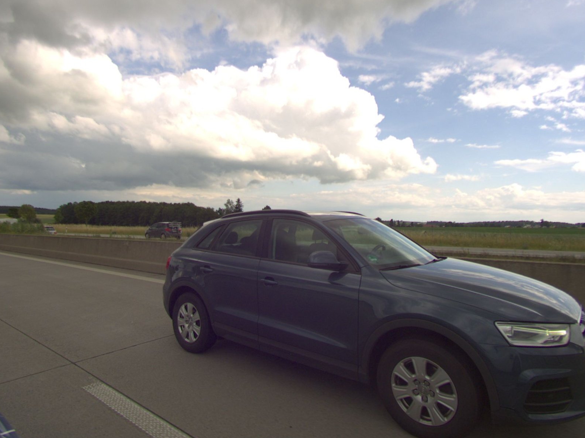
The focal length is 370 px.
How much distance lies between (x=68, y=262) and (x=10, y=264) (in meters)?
2.07

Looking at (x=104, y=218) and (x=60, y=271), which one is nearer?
(x=104, y=218)

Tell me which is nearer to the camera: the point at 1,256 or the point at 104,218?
the point at 104,218

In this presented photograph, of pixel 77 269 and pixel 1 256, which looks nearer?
pixel 77 269

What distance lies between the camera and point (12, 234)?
19.9m

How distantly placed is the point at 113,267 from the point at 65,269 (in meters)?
1.46

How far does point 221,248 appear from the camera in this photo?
17.2ft

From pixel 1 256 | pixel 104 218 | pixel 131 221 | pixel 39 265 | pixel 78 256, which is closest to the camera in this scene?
pixel 131 221

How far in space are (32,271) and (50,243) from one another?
207 inches

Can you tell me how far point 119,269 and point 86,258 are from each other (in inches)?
101

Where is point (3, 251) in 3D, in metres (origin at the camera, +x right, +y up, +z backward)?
(-16.42, -1.76, -19.53)

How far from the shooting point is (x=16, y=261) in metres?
14.3

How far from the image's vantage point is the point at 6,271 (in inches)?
434

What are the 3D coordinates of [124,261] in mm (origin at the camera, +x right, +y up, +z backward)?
(-5630, -1347, -11671)

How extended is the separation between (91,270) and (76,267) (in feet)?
4.29

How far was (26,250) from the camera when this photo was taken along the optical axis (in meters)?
17.3

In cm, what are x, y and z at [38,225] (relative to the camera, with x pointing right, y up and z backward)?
(-1599, -36, -2179)

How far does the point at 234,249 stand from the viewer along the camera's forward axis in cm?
544

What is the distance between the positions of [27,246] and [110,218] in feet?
52.0

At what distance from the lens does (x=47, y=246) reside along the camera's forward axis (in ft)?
51.7

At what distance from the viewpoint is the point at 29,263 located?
1323cm

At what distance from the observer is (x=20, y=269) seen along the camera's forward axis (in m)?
11.4

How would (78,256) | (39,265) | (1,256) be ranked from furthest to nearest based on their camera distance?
(1,256), (78,256), (39,265)
